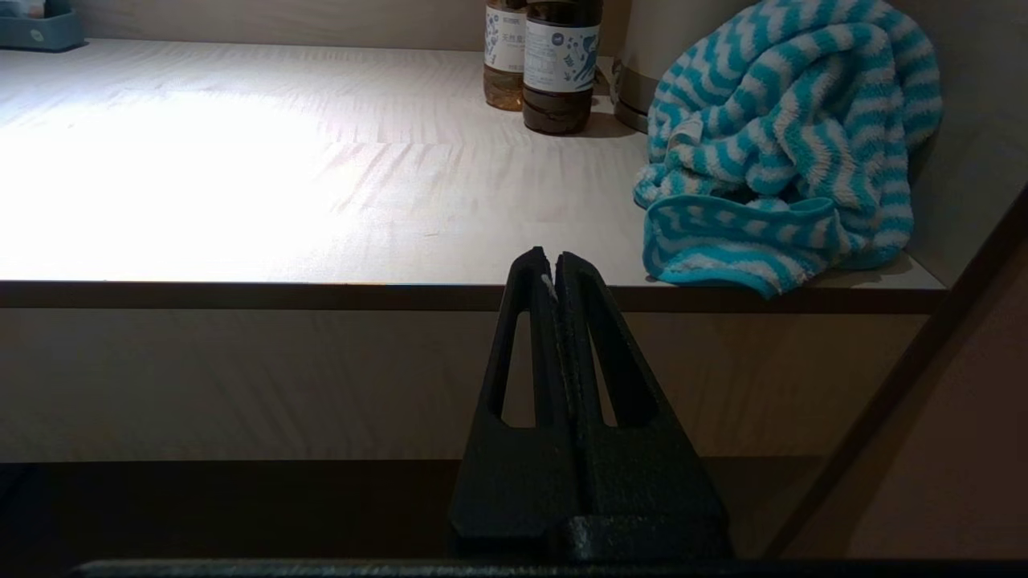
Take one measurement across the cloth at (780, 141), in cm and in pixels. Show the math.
Actual size: about 18.2 cm
Opposite edges: (649, 121), (907, 162)
Size in pixels = sqrt((907 - 649)^2 + (162 - 121)^2) = 261 px
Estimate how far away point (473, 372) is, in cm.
33.3
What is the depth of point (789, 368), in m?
0.35
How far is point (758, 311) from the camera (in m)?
0.32
